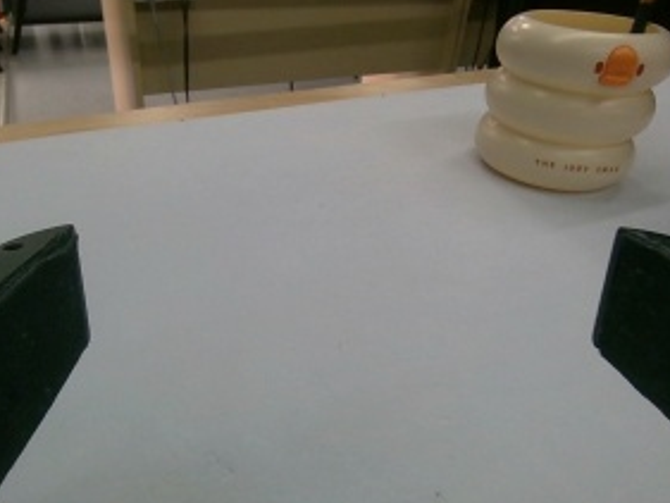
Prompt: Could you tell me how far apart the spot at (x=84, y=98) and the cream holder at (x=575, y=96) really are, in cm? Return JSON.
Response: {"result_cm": 264.5}

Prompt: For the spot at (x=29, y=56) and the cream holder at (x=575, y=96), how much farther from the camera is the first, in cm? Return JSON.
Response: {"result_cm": 276.5}

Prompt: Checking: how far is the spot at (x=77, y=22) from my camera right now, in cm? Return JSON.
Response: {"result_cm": 324.5}

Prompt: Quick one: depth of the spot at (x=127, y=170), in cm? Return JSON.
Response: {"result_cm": 32.5}

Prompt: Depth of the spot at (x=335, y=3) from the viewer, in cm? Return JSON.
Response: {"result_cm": 158.3}

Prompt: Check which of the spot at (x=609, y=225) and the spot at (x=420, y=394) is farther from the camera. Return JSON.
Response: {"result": "spot at (x=609, y=225)"}

